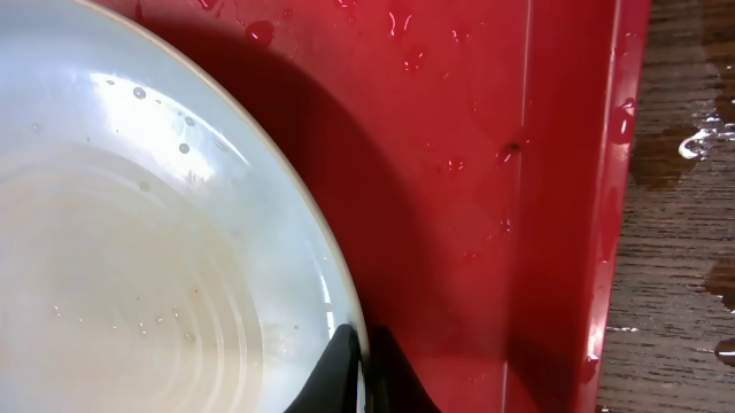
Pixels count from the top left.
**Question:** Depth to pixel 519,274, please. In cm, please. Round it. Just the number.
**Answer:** 9

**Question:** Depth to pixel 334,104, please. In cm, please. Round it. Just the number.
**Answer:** 9

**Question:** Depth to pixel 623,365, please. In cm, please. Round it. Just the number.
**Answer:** 9

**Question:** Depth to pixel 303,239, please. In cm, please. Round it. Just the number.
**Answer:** 9

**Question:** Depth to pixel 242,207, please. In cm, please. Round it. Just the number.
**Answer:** 9

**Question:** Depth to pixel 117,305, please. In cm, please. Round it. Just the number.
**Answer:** 11

